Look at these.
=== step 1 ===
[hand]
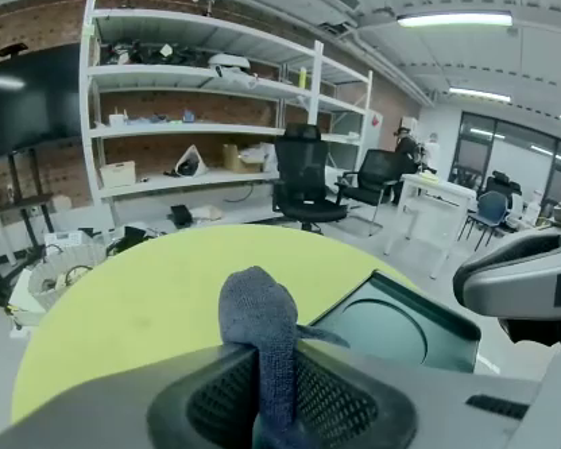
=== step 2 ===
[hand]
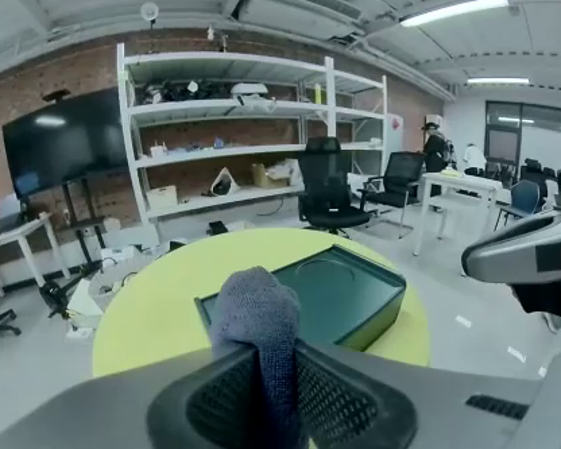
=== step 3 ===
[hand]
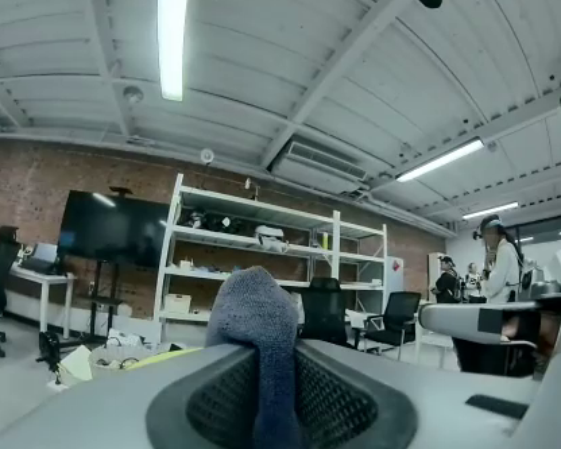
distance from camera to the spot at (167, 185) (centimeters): 260.7
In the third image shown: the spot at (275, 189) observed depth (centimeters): 330.6
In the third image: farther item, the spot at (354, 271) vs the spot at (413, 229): spot at (413, 229)
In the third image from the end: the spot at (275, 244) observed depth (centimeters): 45.1
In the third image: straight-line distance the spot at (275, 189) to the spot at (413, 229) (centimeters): 381.1
